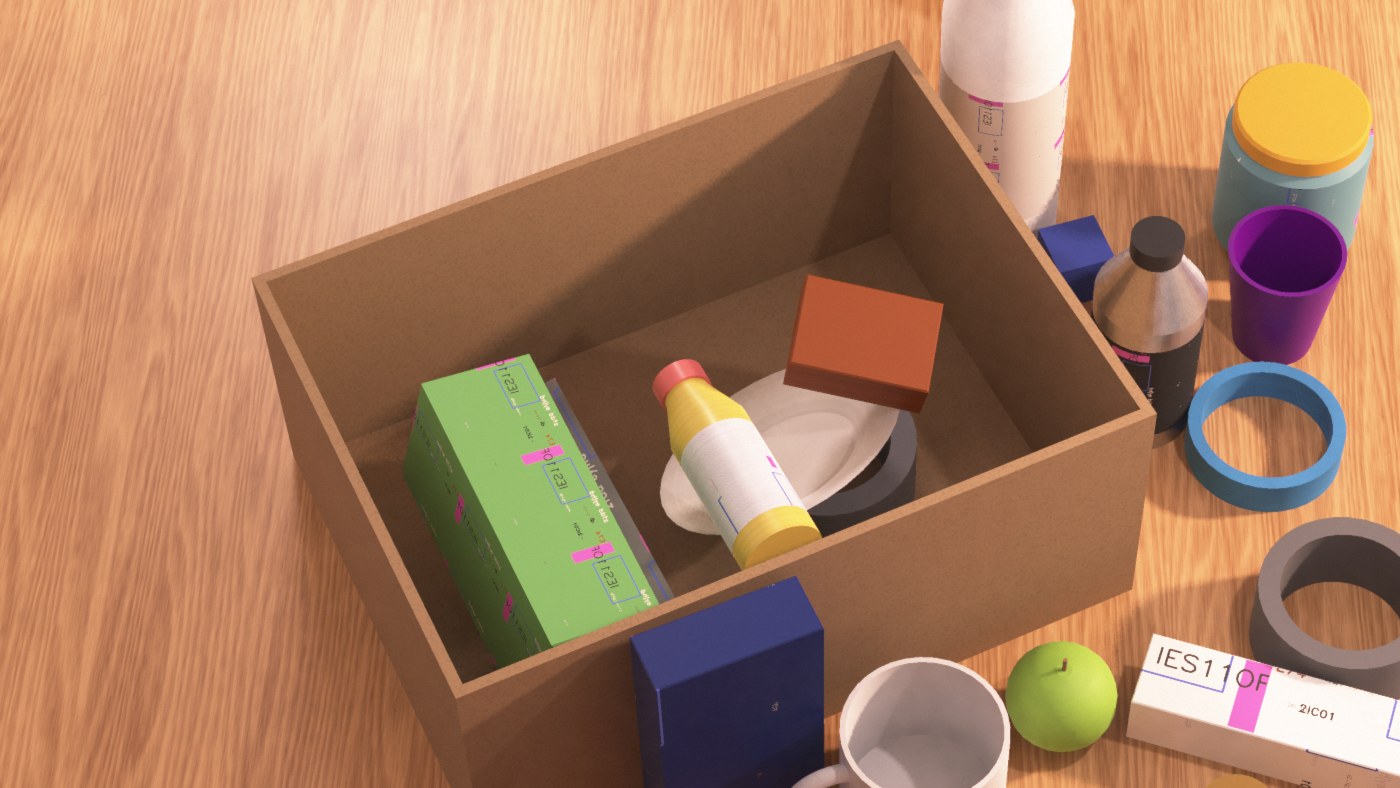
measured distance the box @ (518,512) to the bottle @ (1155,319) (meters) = 0.38
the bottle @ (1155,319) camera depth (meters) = 1.76
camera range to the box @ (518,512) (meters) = 1.65
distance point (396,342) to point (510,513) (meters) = 0.22
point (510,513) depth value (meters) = 1.65
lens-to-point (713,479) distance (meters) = 1.68
